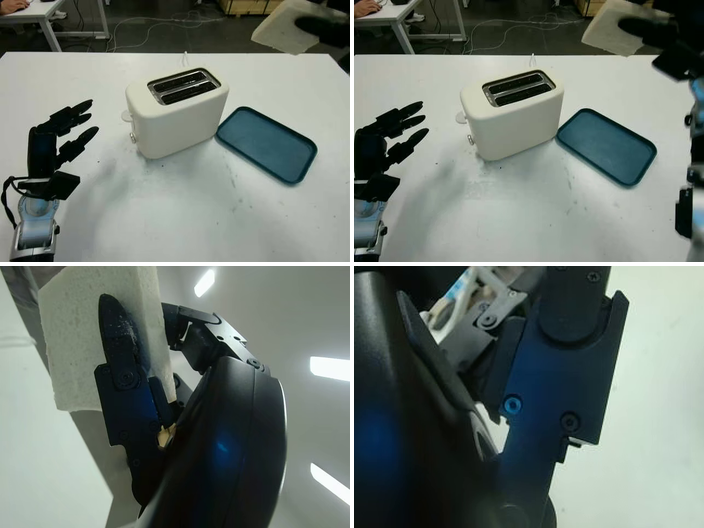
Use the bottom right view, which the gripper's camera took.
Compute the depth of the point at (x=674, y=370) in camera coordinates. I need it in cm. 24.5 centimeters
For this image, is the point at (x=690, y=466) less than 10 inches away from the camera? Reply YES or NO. YES
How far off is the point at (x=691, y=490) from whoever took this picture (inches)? 7.4 inches
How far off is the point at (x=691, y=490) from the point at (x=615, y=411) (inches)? 3.6 inches
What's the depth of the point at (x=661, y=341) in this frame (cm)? 27.4 centimeters
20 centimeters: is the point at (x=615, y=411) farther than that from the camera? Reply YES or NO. YES
